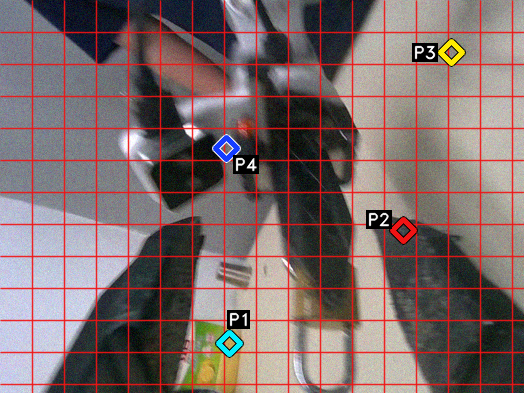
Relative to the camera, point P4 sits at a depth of 192 mm.
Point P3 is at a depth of 289 mm.
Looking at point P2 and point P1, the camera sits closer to point P2.
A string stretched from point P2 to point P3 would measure 282 mm.
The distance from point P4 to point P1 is 577 mm.
